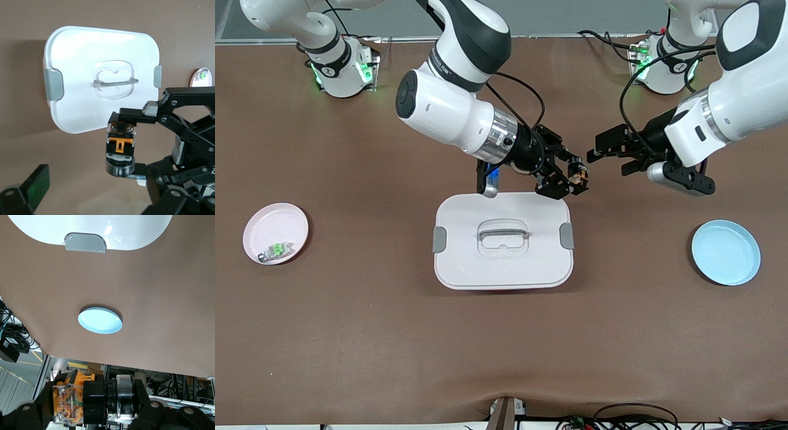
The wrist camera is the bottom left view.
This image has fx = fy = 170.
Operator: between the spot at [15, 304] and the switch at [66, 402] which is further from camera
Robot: The spot at [15, 304].
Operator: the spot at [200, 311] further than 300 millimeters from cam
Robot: Yes.
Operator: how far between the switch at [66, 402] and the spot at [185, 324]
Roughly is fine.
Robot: About 655 millimeters.
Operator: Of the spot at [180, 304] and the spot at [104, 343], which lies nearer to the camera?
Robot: The spot at [180, 304].
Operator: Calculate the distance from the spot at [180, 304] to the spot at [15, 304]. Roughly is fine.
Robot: About 663 millimeters.
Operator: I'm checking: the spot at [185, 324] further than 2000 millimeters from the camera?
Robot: No.
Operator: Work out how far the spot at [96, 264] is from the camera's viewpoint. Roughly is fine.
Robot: About 496 millimeters.
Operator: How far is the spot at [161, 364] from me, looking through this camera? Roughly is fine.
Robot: About 1096 millimeters.
